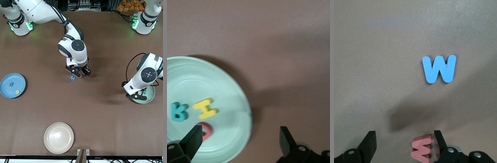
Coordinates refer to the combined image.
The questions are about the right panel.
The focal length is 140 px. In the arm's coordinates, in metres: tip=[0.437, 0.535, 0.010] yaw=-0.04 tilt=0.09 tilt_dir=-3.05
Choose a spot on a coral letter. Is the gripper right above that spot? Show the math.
Coral letter: pixel (421, 149)
Where the gripper would land: (406, 129)
Gap right in the image ≈ 0.019 m
Gap up in the image ≈ -0.024 m
Image right, in the arm's axes = (cos(yaw), sin(yaw)) = (cos(-0.04), sin(-0.04)) = (0.999, -0.040)
Image up, in the arm's axes = (-sin(yaw), cos(yaw)) = (0.040, 0.999)
Move = gap right * image right + gap up * image up = 0.019 * (0.999, -0.040) + (-0.024) * (0.040, 0.999) = (0.018, -0.025) m
Target = tip + move = (0.437, 0.535) + (0.018, -0.025) = (0.455, 0.510) m
Length of the move = sqrt(0.018^2 + (-0.025)^2) = 0.031 m
Lined up (within 0.02 m)? 0.031 >= 0.02, so no
